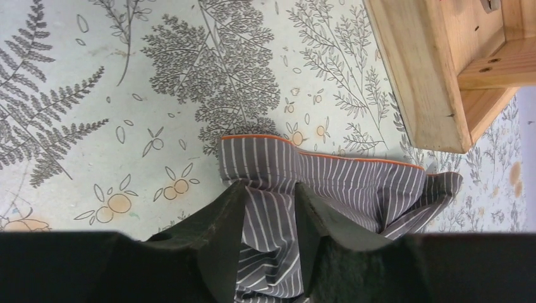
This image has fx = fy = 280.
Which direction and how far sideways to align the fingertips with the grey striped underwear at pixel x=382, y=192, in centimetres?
Right by 11.2 centimeters
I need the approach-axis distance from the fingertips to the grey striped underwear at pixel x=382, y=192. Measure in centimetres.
6.2 centimeters
